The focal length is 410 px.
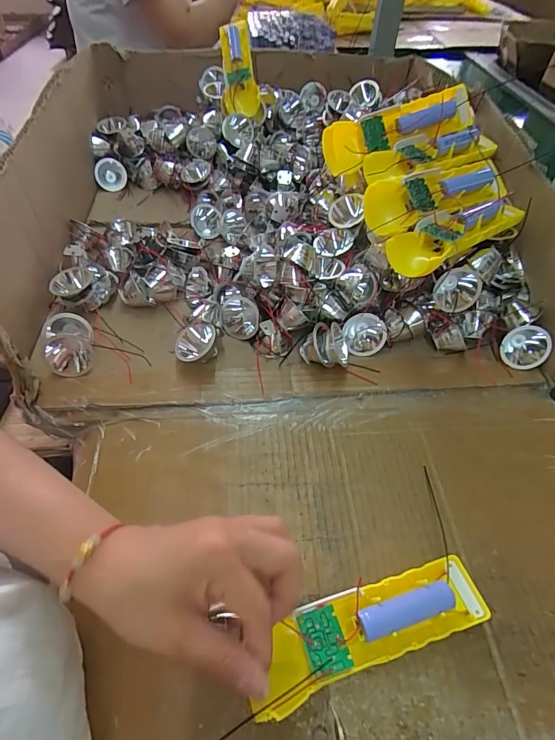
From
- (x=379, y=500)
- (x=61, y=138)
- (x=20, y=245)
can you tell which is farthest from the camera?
(x=61, y=138)

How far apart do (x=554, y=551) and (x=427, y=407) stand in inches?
5.56

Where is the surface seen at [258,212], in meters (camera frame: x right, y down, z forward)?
(-0.026, -0.203, 0.539)

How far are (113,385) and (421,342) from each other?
30.1 cm

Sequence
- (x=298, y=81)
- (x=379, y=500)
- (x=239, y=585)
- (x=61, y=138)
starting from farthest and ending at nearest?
1. (x=298, y=81)
2. (x=61, y=138)
3. (x=379, y=500)
4. (x=239, y=585)

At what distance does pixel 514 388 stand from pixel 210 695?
1.147 ft

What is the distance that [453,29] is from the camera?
102.1cm

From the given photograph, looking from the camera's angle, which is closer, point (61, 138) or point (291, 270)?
point (291, 270)

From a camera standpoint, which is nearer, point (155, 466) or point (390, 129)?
point (155, 466)

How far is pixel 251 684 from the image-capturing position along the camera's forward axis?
20.4 cm

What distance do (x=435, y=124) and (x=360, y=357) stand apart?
0.24 meters

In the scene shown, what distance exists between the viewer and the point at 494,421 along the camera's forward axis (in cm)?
37.2

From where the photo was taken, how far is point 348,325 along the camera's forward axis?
403 millimetres

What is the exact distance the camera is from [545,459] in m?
0.35

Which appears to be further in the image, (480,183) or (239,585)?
(480,183)

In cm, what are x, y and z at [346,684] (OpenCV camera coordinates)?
(4.3, 19.7, 25.3)

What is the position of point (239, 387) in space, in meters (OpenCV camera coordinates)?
(-0.037, 0.018, 0.387)

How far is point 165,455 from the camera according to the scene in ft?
1.15

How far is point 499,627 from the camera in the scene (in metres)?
0.27

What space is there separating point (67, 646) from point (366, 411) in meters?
0.28

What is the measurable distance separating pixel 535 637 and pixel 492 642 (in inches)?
1.10

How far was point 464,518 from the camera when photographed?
0.32 m

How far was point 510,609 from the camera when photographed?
27.7cm
